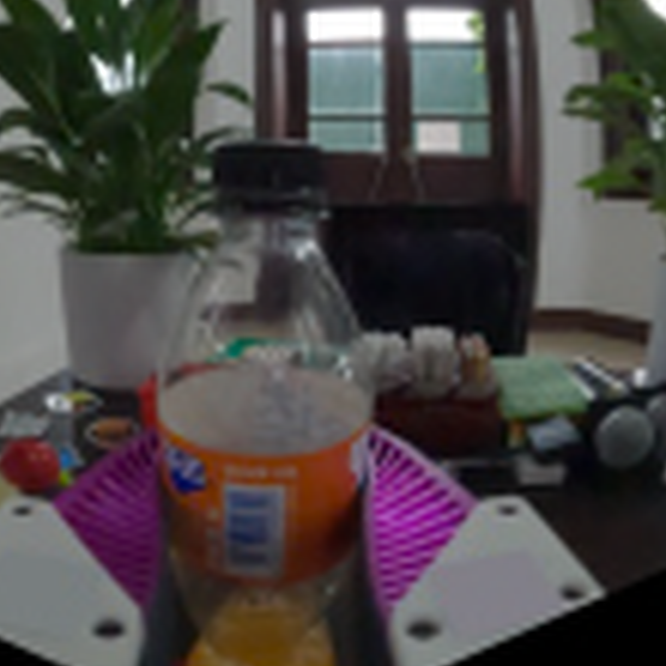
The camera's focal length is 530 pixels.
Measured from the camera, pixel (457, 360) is 20 in away.
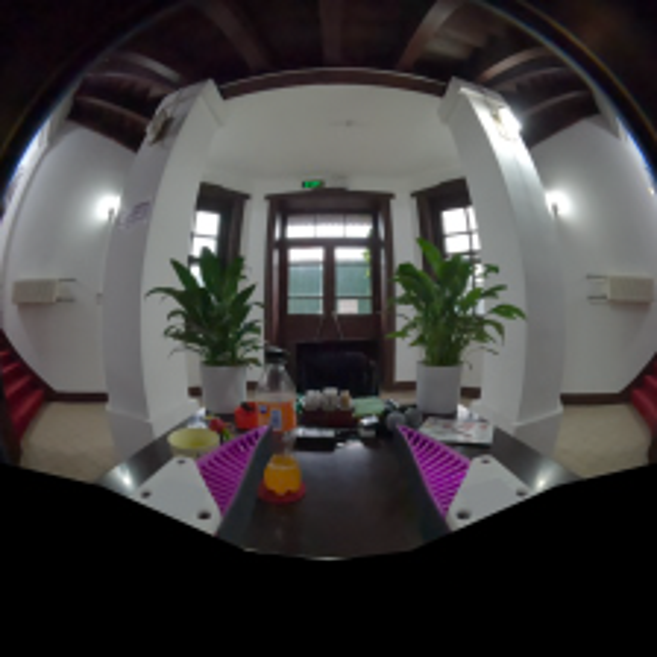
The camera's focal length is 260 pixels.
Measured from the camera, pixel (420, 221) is 135 in away.
